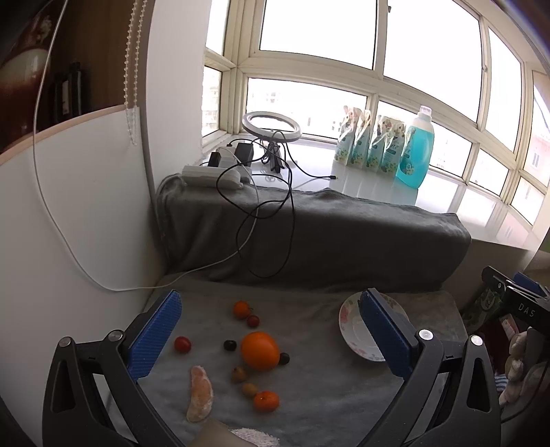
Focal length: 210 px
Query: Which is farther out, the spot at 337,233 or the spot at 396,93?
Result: The spot at 396,93
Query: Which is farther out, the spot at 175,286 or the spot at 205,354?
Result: The spot at 175,286
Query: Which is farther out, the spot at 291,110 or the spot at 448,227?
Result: The spot at 291,110
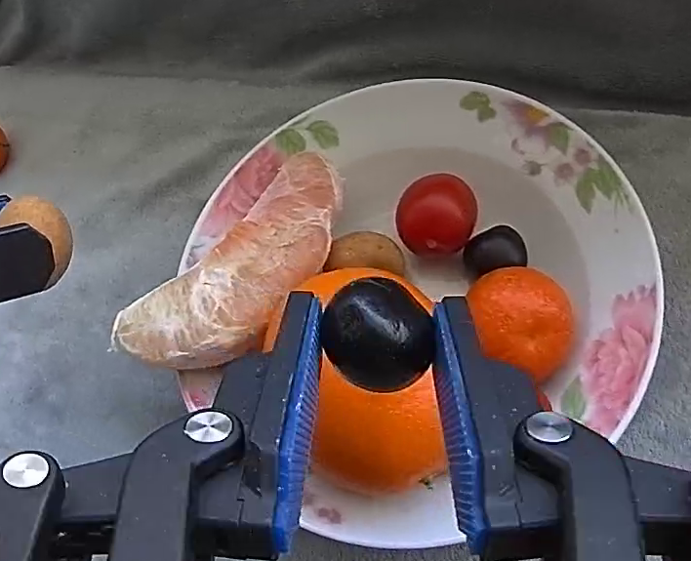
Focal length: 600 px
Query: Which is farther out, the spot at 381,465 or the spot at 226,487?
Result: The spot at 381,465
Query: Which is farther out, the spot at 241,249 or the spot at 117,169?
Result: The spot at 117,169
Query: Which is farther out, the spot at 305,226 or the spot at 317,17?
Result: The spot at 317,17
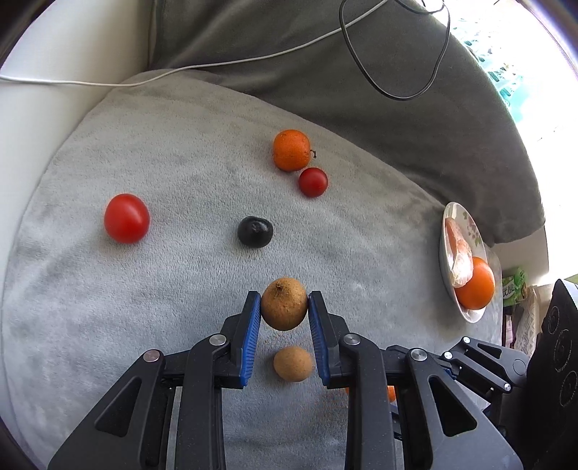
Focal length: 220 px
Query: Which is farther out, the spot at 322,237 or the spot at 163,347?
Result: The spot at 322,237
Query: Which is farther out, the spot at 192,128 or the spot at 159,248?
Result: The spot at 192,128
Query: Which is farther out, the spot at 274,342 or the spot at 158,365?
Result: The spot at 274,342
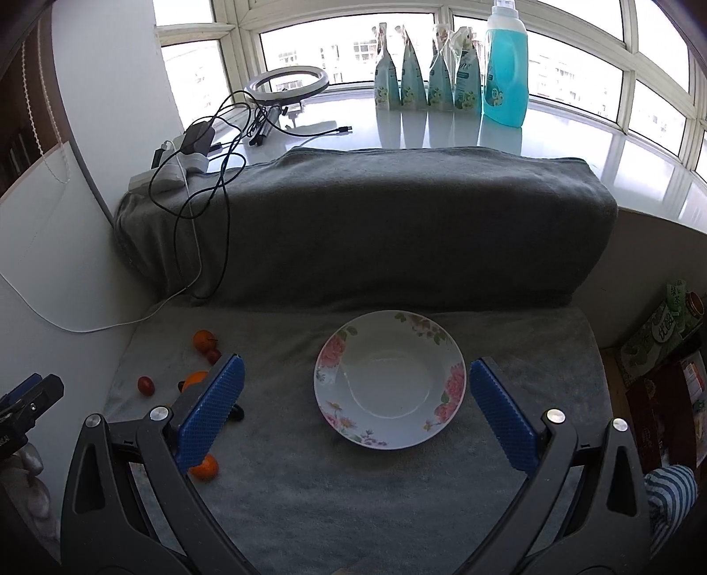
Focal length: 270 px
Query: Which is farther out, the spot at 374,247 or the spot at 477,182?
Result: The spot at 374,247
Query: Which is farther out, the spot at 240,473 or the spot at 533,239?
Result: The spot at 533,239
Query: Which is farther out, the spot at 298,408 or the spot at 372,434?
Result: The spot at 298,408
